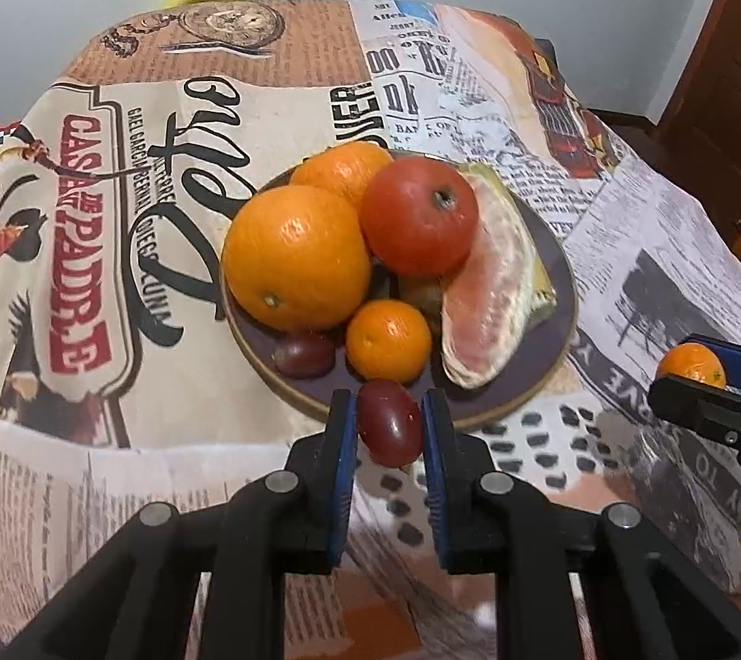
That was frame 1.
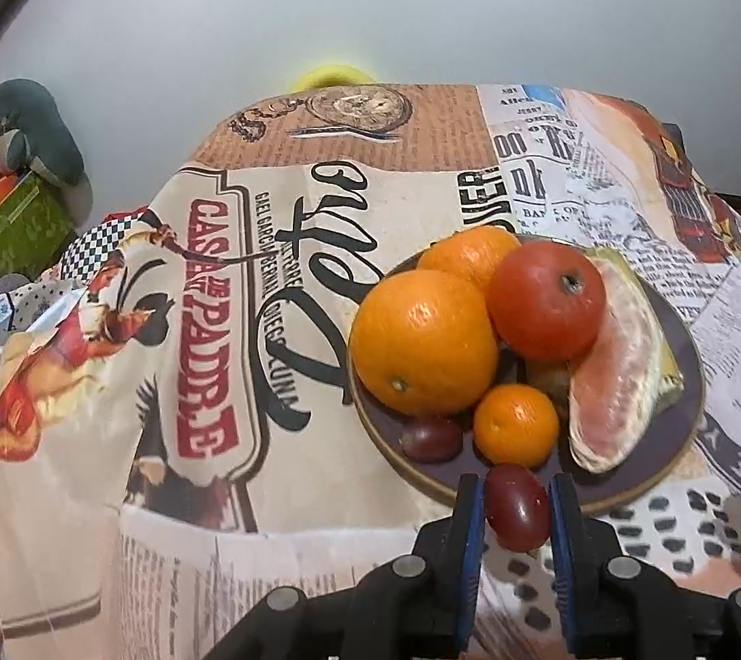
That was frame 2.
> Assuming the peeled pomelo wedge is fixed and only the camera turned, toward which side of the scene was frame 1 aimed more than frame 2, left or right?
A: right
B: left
A
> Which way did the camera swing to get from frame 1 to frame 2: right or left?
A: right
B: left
B
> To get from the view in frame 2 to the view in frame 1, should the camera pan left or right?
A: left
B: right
B
